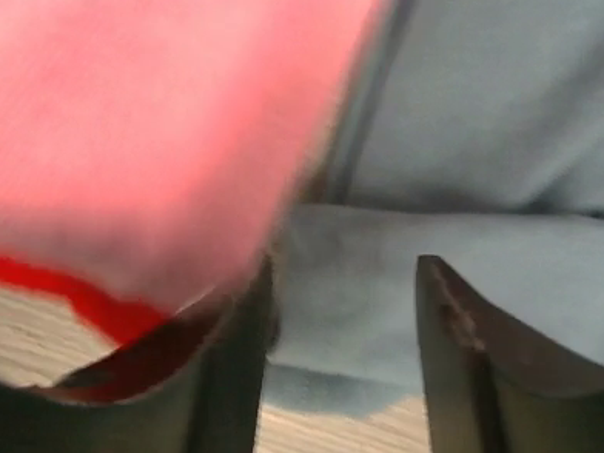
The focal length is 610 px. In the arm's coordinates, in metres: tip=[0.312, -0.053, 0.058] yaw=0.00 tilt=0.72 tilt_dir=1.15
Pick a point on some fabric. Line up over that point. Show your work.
Fabric: at (598, 116)
Where the gripper would land: (296, 214)
Error right in the picture ≈ 0.115 m
Error up in the picture ≈ 0.028 m
Picture right, in the arm's axes = (cos(yaw), sin(yaw)) = (cos(0.00), sin(0.00)) = (1.000, 0.000)
Picture up, in the arm's axes = (-sin(yaw), cos(yaw)) = (0.000, 1.000)
Move = error right × picture right + error up × picture up = 0.115 × (1.000, 0.000) + 0.028 × (0.000, 1.000) = (0.115, 0.028) m
Goal = tip + move = (0.312, -0.053) + (0.115, 0.028) = (0.427, -0.025) m
Distance to move = √(0.115² + 0.028²) = 0.118 m
Lined up before the move (within 0.02 m)? 0.118 ≥ 0.02, so no
